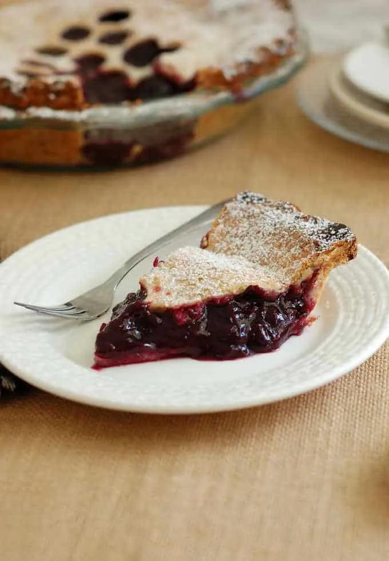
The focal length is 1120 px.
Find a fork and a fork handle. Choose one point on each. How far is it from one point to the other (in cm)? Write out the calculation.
Fork: pixel (108, 289), depth ~ 51.6 cm
Fork handle: pixel (165, 241), depth ~ 54.9 cm
Offset across the image ~ 3.4 cm
Depth offset = 54.9 - 51.6 = 3.3 cm
Total distance = sqrt(offset across the image**2 + depth offset**2) = sqrt(3.4**2 + 3.3**2) = 4.7 cm
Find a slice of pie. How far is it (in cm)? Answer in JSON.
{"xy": [230, 286], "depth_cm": 48.0}
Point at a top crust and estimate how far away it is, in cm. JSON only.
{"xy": [251, 254], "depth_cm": 50.9}
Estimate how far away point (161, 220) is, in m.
0.571
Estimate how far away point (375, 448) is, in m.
0.451
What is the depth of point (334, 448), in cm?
45.0
